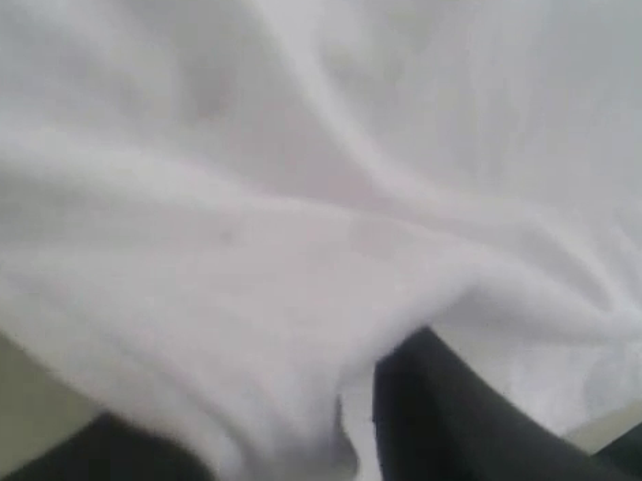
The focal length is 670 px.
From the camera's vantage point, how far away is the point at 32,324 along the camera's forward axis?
0.096 meters

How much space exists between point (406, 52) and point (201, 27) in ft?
0.128

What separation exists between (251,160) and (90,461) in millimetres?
52

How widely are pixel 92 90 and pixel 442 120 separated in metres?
0.066

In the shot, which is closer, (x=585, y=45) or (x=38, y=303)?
(x=38, y=303)

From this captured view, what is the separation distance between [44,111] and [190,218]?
2.7 cm

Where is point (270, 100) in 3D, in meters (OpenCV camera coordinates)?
(-0.008, -0.021, 0.102)

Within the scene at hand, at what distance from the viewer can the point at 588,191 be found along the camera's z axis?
161 mm

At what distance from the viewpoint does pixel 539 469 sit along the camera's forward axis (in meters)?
0.074

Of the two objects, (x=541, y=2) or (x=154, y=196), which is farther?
(x=541, y=2)

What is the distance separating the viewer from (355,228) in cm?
12.5

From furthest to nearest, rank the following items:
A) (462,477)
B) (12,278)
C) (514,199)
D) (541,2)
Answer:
(514,199), (541,2), (12,278), (462,477)

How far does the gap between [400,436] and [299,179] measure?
4.4cm

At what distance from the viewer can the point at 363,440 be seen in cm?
15.6

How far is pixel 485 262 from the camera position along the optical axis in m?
0.150

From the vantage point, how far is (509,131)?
137 millimetres

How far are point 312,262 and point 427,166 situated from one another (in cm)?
3.0

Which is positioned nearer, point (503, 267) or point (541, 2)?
point (541, 2)

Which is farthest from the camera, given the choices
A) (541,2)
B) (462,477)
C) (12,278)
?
(541,2)

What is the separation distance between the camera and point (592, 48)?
13.6cm

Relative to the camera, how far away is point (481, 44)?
4.77 inches

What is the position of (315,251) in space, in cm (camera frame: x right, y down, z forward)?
(-0.1, 0.2, 12.0)

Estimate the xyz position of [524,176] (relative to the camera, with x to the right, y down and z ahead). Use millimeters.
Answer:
(44, -14, 146)
